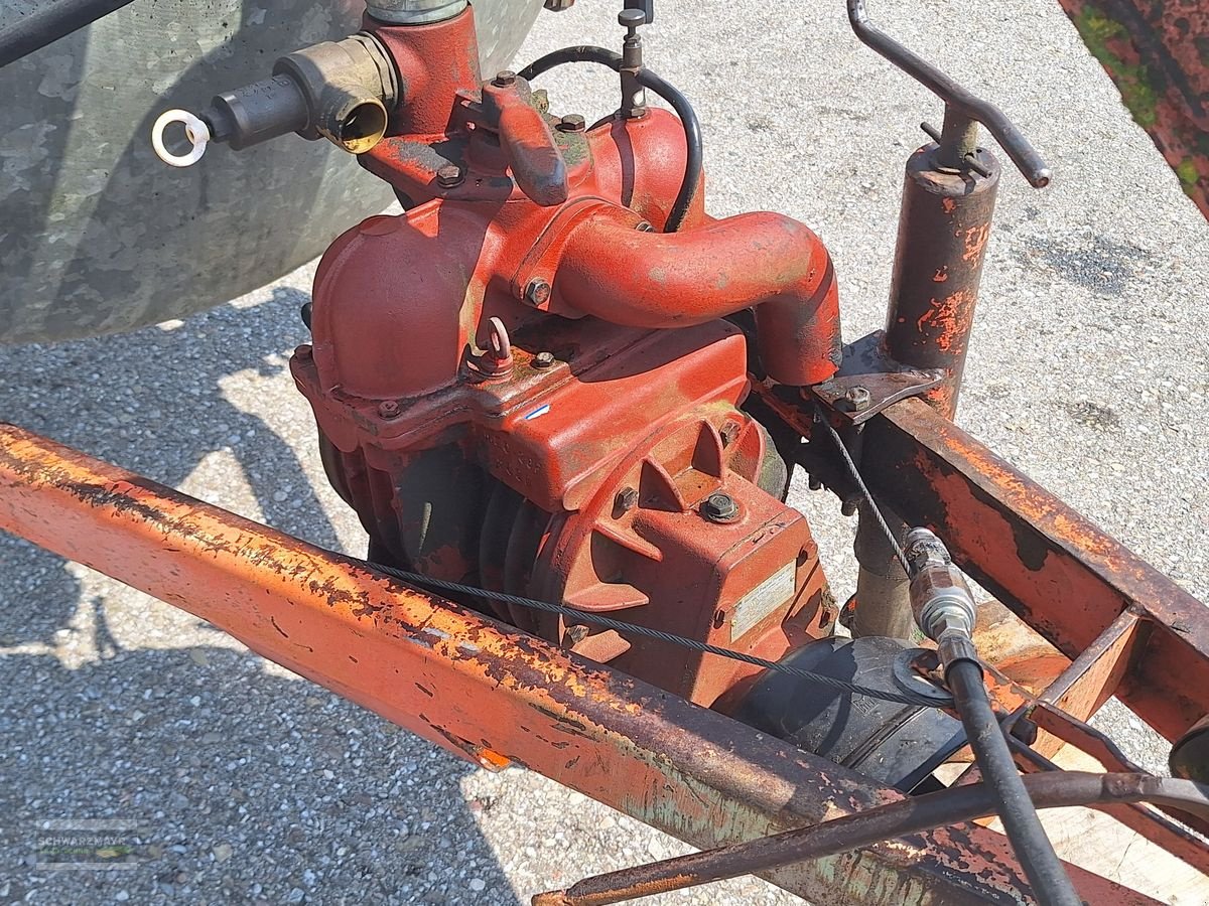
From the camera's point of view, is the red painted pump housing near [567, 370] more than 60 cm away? Yes
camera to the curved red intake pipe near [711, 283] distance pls 133 cm
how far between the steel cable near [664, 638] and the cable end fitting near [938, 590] 22 cm
